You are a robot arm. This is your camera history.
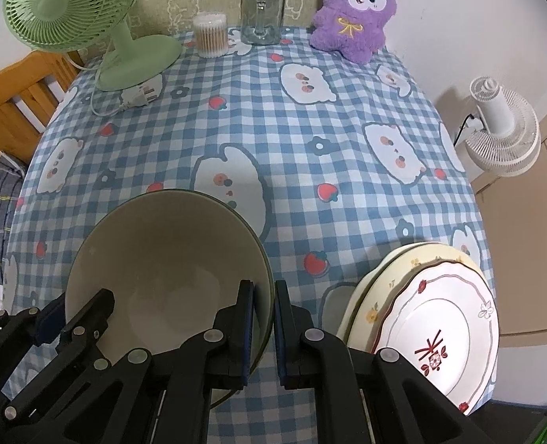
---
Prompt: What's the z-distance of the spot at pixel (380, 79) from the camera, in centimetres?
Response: 34.0 centimetres

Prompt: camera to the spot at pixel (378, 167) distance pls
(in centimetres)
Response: 27.4 centimetres

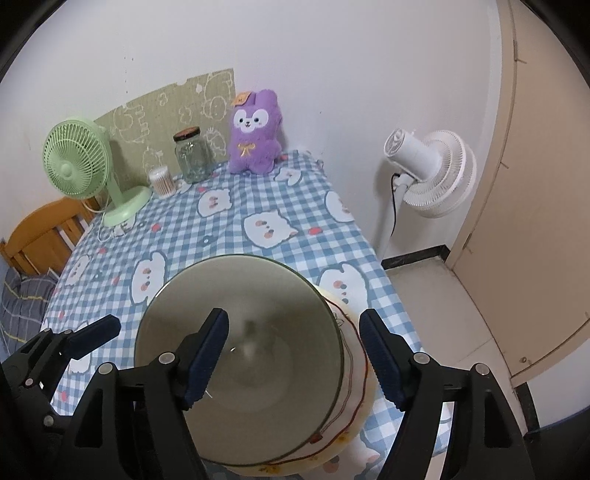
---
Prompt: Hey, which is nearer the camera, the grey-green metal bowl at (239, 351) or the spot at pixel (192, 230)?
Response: the grey-green metal bowl at (239, 351)

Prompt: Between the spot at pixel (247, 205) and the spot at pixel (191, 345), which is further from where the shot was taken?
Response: the spot at pixel (247, 205)

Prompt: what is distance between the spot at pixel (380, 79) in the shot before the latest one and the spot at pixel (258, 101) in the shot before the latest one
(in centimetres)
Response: 22.9 centimetres

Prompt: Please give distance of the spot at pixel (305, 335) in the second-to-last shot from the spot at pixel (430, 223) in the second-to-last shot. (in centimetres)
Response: 25.4 centimetres

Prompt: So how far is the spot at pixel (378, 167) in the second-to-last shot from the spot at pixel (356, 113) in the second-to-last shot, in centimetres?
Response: 8.9 centimetres

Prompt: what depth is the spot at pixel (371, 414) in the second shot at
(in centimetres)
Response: 17.7 centimetres

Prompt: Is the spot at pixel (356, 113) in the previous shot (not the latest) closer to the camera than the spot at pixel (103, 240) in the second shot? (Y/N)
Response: Y

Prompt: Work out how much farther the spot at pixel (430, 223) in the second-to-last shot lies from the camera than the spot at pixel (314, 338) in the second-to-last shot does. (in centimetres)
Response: 17.7 centimetres

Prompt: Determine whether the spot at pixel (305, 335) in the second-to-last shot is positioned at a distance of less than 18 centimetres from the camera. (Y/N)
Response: Y

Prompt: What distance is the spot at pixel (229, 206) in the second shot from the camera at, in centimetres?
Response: 44.6 centimetres

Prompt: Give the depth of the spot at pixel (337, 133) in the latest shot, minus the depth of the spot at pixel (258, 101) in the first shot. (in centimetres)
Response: 31.7 centimetres

